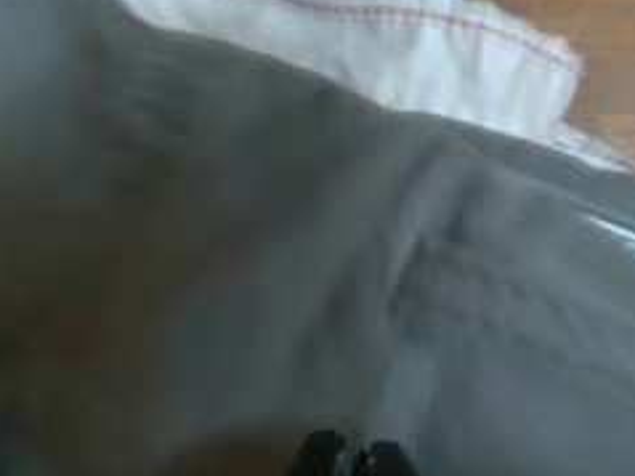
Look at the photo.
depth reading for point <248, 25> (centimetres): 21.2
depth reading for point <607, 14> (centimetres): 25.1
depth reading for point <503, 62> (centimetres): 20.0
